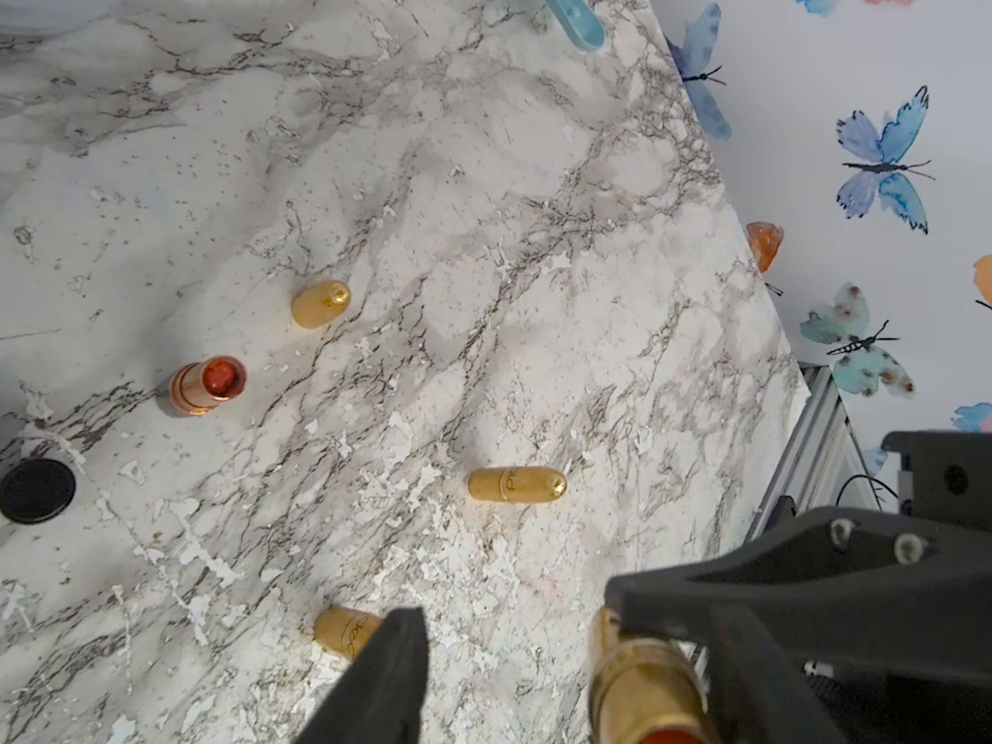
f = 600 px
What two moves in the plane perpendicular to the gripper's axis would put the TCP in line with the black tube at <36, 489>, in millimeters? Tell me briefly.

Go 173 mm left and 53 mm down.

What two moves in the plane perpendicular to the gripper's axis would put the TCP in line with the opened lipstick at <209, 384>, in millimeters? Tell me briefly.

Move 132 mm left and 40 mm down.

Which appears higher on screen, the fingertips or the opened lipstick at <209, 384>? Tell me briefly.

The opened lipstick at <209, 384> is higher in the image.

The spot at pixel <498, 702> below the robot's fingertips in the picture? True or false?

True.

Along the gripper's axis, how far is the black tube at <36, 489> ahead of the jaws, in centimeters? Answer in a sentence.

The approach-axis offset between the TCP and the black tube at <36, 489> is 8.4 cm.

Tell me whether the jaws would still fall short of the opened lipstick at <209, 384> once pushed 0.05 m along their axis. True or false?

True.

